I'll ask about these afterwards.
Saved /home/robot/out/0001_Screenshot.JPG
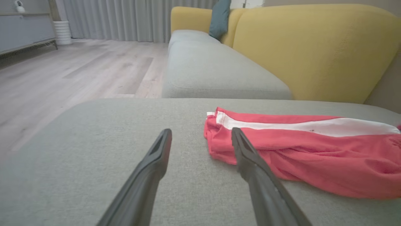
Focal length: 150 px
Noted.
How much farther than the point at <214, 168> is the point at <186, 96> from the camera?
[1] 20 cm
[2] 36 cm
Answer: [2]
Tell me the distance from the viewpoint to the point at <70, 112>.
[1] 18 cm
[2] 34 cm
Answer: [2]
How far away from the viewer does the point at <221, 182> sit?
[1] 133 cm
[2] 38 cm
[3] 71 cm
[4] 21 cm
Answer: [4]
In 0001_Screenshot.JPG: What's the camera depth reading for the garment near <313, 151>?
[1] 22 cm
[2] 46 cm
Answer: [1]
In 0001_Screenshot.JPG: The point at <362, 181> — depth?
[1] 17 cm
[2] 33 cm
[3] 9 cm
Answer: [1]
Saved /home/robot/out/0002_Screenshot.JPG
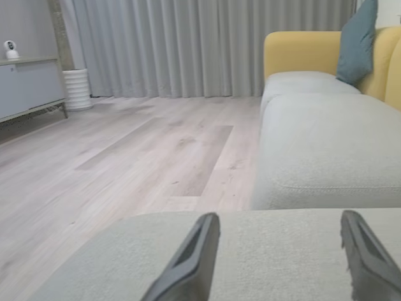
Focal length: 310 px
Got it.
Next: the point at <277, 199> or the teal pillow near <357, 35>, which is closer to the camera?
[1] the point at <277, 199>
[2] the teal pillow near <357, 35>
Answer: [1]
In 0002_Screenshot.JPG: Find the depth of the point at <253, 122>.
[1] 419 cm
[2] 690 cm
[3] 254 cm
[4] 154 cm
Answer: [3]
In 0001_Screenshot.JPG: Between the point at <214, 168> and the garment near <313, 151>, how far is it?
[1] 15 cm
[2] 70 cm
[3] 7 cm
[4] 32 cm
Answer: [1]
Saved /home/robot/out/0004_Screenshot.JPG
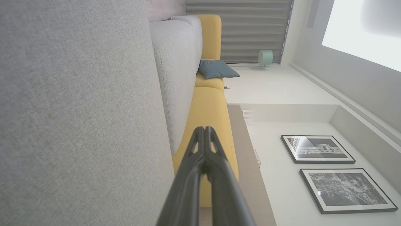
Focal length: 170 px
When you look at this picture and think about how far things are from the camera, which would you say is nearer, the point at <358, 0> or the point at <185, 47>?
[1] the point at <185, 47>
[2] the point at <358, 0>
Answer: [1]
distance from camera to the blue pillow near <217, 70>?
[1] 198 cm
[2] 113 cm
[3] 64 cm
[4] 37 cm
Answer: [1]
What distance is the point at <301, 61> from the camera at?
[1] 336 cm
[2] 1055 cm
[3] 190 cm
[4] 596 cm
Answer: [1]
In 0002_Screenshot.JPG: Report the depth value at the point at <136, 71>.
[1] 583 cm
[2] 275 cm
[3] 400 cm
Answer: [3]
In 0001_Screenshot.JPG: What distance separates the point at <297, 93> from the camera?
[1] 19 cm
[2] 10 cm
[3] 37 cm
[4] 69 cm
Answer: [4]
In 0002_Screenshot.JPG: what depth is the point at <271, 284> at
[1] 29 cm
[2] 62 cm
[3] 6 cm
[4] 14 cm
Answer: [1]
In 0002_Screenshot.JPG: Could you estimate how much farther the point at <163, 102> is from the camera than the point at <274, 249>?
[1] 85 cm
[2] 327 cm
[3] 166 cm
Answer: [2]
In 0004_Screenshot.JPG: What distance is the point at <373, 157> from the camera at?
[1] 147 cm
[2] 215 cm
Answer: [1]
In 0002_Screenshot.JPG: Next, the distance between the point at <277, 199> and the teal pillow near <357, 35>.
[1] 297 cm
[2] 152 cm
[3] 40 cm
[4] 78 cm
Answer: [2]
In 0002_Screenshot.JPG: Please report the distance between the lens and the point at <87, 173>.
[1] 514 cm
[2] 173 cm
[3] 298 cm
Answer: [2]
